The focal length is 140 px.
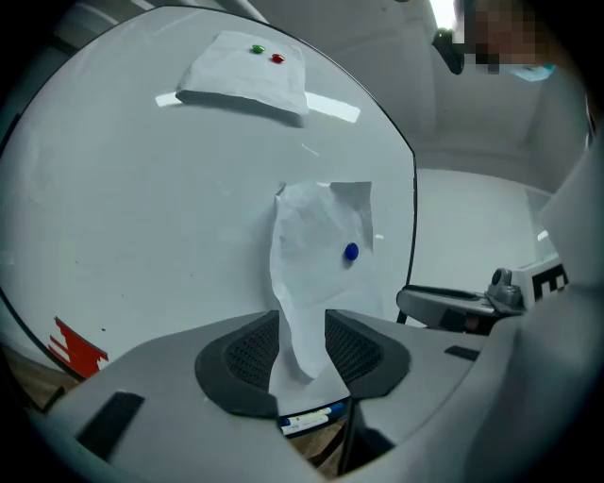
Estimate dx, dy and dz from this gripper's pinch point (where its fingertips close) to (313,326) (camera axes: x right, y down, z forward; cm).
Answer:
(0.7, 7.4, 8.3)

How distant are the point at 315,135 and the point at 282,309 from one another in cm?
27.3

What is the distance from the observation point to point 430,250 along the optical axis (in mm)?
980

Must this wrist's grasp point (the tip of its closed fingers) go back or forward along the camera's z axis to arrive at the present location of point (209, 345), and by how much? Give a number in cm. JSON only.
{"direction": "back", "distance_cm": 5.8}

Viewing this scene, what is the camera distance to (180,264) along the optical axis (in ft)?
0.39

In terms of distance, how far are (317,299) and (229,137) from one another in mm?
250

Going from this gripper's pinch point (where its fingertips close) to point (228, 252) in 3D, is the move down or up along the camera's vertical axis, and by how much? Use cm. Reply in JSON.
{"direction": "up", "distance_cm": 4.1}

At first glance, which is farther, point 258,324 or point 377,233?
point 377,233

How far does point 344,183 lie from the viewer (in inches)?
8.42

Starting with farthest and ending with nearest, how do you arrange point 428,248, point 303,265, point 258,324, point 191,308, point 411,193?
point 428,248 > point 411,193 > point 303,265 > point 191,308 > point 258,324

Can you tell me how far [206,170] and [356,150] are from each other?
0.905ft

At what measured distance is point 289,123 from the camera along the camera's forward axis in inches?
7.25

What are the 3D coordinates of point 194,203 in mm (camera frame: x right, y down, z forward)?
(-116, -41, 128)

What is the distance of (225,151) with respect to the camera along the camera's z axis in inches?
5.60

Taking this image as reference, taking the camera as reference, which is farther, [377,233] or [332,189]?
[377,233]

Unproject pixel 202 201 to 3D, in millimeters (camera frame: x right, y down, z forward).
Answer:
(-110, -43, 132)

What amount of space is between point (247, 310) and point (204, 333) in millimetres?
97

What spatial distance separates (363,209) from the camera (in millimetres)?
244

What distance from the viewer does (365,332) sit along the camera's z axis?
0.224 feet

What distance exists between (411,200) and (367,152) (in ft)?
0.83

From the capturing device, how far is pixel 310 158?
20.1cm

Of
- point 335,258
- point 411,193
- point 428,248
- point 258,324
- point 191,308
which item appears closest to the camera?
point 258,324

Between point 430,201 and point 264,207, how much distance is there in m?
1.66

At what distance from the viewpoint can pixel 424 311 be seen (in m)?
0.11

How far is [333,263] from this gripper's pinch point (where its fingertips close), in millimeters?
113

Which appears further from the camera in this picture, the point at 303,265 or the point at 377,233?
the point at 377,233

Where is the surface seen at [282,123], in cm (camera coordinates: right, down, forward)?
(-3.2, -18.1, 17.9)
